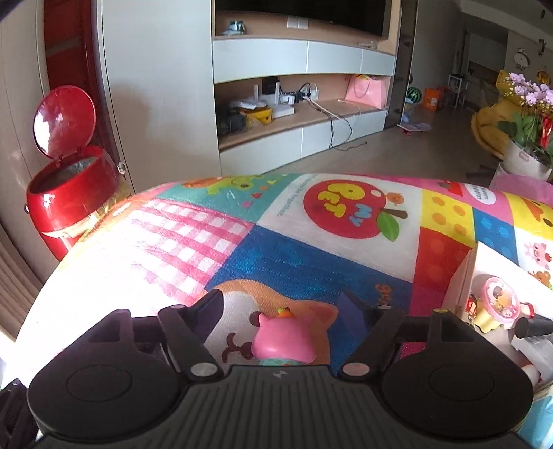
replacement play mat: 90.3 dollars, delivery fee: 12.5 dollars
1. Given the spot at pixel (403, 100) and the point at (283, 342), return the one farther from the camera.
spot at pixel (403, 100)
2. Which object lies further away from the lens, the spot at pixel (188, 188) or the spot at pixel (451, 150)?
spot at pixel (451, 150)
3. Determine whether the pink box at (484, 297) is positioned farther from the camera than the red bin at (66, 200). True or false?
False
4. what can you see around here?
a colorful patchwork mat, a small pink object in the gripper, a red bin with its lid up, an open white box of odds and ends, potted flowers, and a shelf unit with cables.
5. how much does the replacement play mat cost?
90.3 dollars
6. Between the spot at pixel (394, 219) and the spot at pixel (298, 179), which is at greater depth?
spot at pixel (298, 179)
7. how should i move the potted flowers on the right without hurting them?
hold the pot, not the stems
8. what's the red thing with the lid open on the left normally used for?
holding trash
